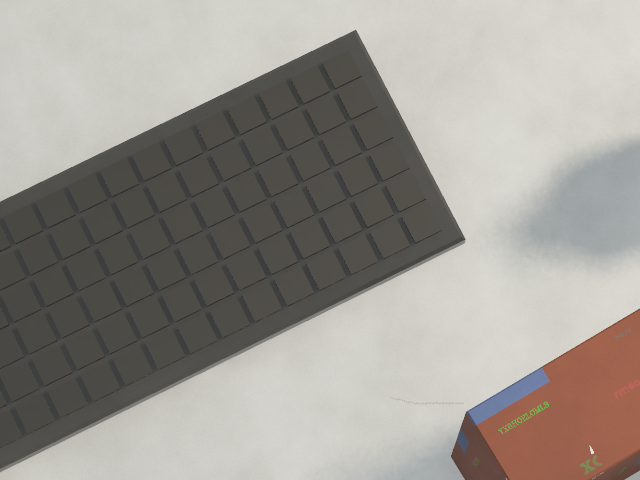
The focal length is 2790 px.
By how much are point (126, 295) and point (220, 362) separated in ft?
0.201

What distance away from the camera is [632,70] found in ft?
4.979

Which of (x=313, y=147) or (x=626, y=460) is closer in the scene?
(x=626, y=460)

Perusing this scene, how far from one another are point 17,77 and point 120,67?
0.056 metres

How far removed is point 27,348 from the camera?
1469 millimetres

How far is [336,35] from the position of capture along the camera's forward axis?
1.522m

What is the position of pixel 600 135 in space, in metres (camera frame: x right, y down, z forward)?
(0.152, -0.057, 1.510)

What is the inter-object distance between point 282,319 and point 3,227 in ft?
0.515

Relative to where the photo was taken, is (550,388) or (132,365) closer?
(550,388)

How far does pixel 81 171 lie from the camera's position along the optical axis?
1492 millimetres

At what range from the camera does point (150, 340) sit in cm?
147.0

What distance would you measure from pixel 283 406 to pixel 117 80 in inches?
7.91

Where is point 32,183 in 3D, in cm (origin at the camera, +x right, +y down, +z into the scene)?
(-15.5, -3.1, 150.5)

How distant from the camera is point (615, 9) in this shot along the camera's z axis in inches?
60.03

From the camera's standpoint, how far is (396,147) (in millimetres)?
1492

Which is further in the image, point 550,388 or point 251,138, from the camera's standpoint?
point 251,138

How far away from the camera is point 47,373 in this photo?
1467 millimetres
